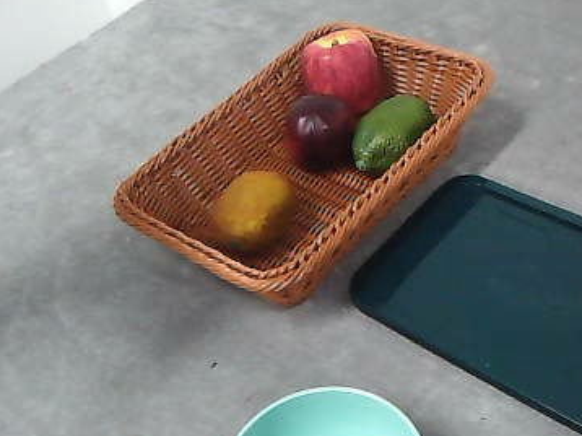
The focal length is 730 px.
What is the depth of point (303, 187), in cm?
62.3
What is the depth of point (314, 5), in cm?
82.9
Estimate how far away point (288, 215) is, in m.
0.568
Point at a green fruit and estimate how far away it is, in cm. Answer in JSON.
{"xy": [402, 117], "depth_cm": 58.2}
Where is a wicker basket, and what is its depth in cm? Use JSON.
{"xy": [163, 199], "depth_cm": 59.7}
